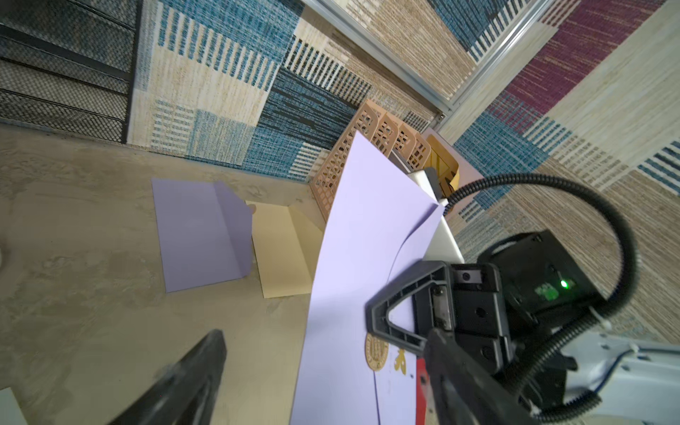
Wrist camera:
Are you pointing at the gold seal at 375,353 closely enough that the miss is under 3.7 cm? No
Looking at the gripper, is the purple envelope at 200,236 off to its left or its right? Left!
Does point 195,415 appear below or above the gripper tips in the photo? In the photo, point 195,415 is below the gripper tips.
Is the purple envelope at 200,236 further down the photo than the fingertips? No.
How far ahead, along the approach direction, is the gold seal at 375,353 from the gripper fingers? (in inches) 0.9 in in the pointing direction.
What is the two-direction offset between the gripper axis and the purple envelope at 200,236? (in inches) It's 8.9 in to the left and 5.7 in down in the gripper's frame.
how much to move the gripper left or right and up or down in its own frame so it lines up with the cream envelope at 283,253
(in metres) To line the gripper up with the cream envelope at 283,253 in its own frame, it should move 0.095 m to the left and 0.218 m down.
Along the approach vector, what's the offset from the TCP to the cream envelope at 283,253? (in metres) 0.338 m.
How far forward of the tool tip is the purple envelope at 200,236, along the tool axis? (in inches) 11.4 in along the approach axis.
